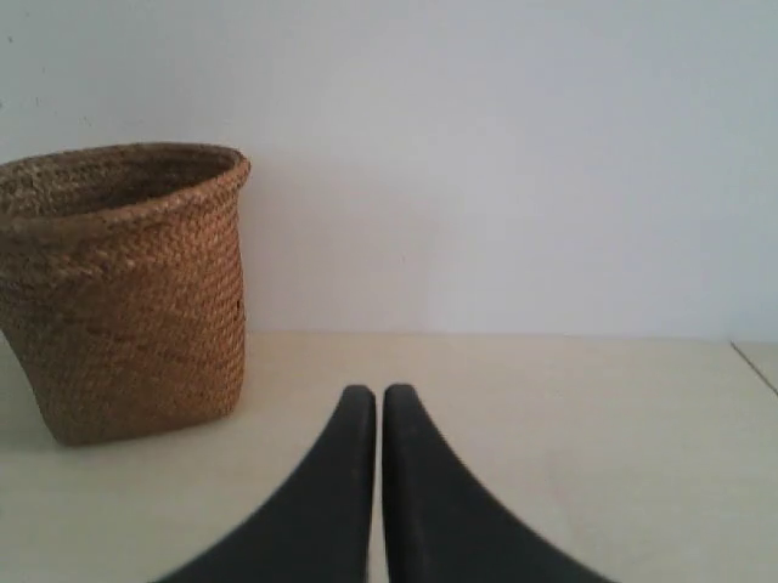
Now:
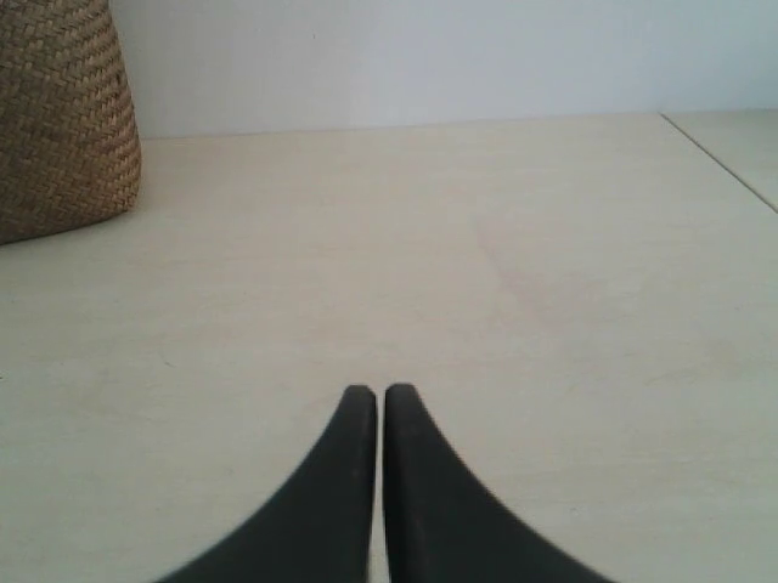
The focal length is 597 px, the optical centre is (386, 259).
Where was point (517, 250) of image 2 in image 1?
[585, 499]
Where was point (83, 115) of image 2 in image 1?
[207, 340]
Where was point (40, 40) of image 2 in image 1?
[185, 287]
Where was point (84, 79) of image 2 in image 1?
[213, 312]
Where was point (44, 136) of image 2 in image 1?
[174, 359]
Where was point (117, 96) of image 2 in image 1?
[235, 318]
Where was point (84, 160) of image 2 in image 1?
[201, 376]
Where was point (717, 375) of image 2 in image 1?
out of view
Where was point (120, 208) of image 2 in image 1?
[223, 412]
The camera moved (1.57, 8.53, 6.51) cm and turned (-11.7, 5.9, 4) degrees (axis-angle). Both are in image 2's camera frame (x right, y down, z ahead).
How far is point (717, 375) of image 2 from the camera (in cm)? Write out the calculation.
Same point in image 1: out of view, so can't triangulate
Depth by eye: about 35.0 cm
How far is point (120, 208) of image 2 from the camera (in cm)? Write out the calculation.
Same point in image 1: (223, 412)
Lens distortion: small
Without the rotation = (223, 412) rotated by (11.7, -5.9, -4) degrees = (168, 303)
Shift in y = 303 - 208 = 95 px
Pixels from centre = 303 - 259 = 44 px
Depth = (focal length * move down - pixels from centre * move ahead) / shift = (597 * 8.53 - 44 * 6.51) / 95 = (5092.41 - 286.44) / 95 = 4805.97 / 95 = 50.6 cm
